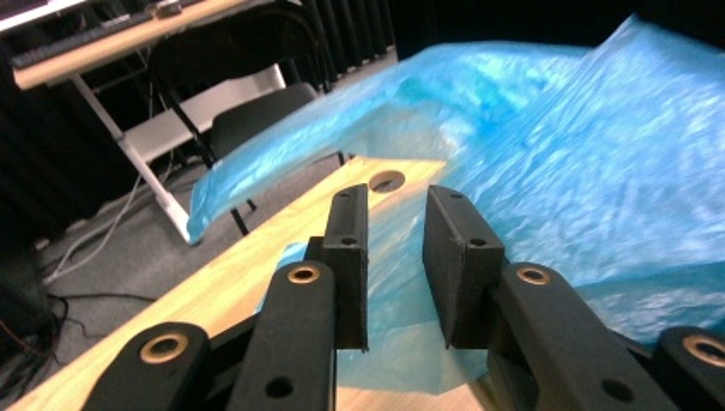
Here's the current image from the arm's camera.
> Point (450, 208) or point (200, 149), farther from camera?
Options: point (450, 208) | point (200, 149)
point (200, 149)
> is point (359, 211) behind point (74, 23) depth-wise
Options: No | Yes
No
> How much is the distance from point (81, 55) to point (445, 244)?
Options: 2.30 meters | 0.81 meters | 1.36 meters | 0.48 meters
1.36 meters
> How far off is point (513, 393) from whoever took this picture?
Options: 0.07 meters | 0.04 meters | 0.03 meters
0.07 meters
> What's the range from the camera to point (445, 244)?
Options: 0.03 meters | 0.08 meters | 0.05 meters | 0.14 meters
0.08 meters
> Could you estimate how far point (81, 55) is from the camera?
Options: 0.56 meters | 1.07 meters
1.07 meters
